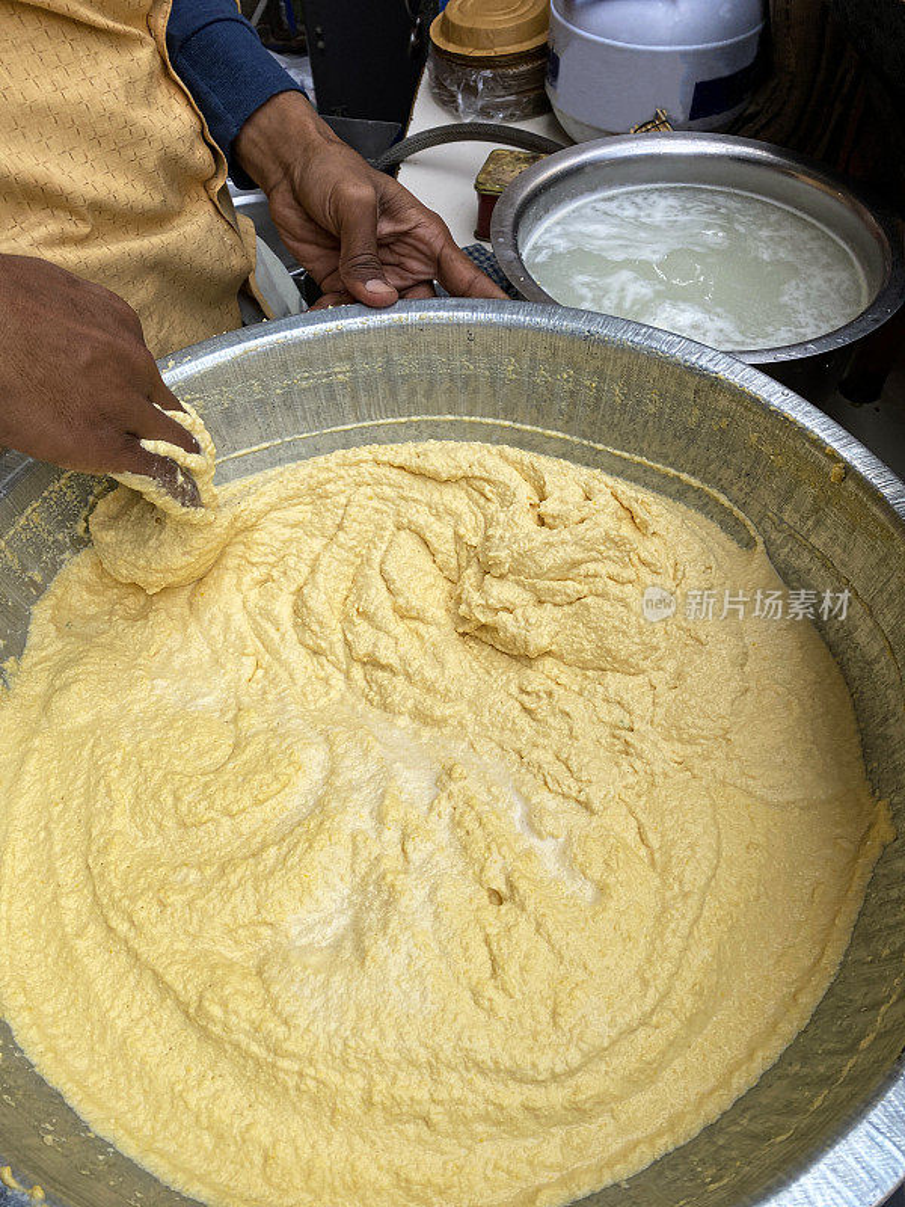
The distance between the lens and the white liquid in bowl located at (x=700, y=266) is 84.0 centimeters.
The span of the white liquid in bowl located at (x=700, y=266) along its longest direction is 28.0 centimeters.
